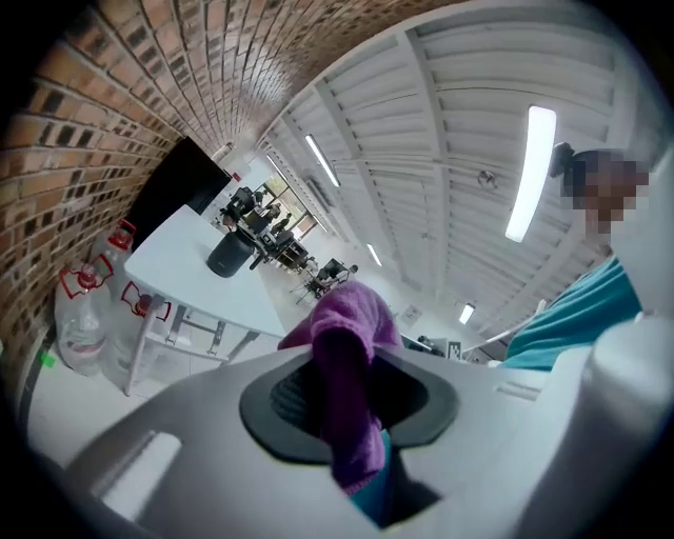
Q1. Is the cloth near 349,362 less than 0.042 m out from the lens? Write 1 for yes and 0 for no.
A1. 0

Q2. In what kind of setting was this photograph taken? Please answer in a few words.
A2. An indoor room with a brick wall

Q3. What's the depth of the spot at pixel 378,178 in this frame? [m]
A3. Measured from the camera, the spot at pixel 378,178 is 2.68 m away.

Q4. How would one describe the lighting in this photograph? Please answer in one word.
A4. Bright

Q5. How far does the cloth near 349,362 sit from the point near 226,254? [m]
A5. The point near 226,254 and the cloth near 349,362 sit about 0.65 m from each other.

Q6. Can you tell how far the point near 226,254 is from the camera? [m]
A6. The estimated depth of the point near 226,254 from the camera is 0.55 m.

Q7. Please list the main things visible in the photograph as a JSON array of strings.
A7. ["purple cloth", "white table", "black cylindrical object", "clear plastic bottles with red handles", "brick wall", "ceiling lights", "person with a blurred face", "black panel"]

